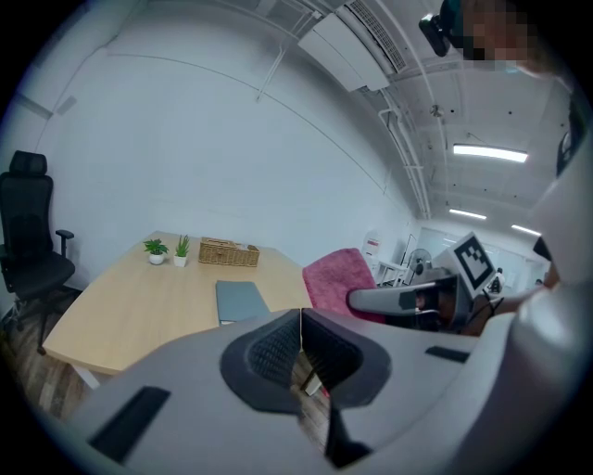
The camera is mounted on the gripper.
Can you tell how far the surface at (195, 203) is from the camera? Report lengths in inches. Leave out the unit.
35.5
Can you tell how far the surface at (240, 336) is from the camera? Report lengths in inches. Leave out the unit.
2.5
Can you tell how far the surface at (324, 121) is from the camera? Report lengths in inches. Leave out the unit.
53.6
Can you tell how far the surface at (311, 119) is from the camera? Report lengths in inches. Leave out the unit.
49.9
